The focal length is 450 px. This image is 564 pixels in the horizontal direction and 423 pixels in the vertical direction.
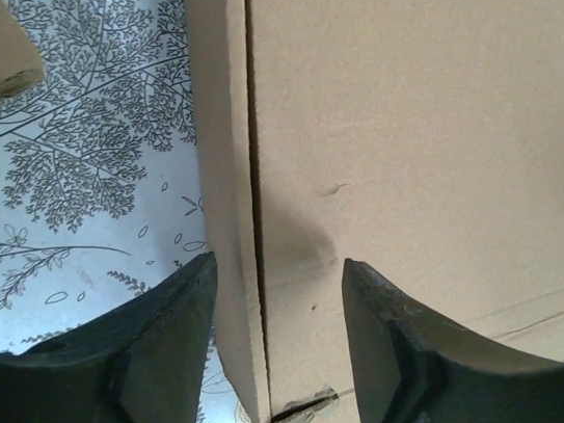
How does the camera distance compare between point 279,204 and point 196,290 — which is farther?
point 279,204

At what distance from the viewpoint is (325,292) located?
159 mm

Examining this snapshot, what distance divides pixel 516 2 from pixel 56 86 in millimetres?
168

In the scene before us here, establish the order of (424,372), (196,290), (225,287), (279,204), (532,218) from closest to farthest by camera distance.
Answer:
(424,372) < (196,290) < (279,204) < (225,287) < (532,218)

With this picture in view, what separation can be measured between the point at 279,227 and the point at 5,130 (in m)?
0.104

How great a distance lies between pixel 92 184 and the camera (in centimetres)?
17.5

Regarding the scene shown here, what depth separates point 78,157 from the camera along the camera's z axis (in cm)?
17.1

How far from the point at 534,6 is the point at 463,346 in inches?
5.71

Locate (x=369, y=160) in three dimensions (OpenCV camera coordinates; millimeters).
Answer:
(30, -17, 151)

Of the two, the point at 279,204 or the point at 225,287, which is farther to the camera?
the point at 225,287

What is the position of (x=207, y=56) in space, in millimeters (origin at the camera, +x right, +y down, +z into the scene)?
(-24, -50, 144)

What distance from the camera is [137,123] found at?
176 millimetres

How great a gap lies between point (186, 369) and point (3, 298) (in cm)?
11.0

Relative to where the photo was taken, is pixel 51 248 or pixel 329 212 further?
pixel 51 248

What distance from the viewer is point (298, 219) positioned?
0.146 meters

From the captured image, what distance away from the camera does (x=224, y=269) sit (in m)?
0.167

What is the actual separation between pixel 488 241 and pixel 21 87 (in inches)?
6.99

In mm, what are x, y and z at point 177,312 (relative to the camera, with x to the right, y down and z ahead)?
(-23, 22, 96)

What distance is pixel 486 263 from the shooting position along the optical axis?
19.2 cm

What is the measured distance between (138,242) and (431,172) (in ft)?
0.400

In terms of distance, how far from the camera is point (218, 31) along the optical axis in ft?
0.419

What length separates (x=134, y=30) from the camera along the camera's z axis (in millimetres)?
166

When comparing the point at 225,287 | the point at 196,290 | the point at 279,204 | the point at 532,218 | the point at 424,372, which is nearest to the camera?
the point at 424,372
